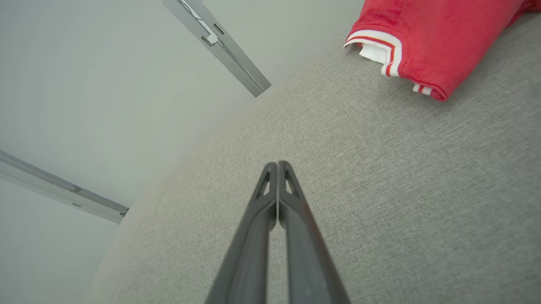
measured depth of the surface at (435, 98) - 15.1 cm
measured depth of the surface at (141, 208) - 51.0 cm
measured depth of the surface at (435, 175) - 13.9 cm
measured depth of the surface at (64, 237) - 85.4 cm
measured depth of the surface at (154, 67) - 66.9 cm
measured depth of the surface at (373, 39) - 23.6 cm
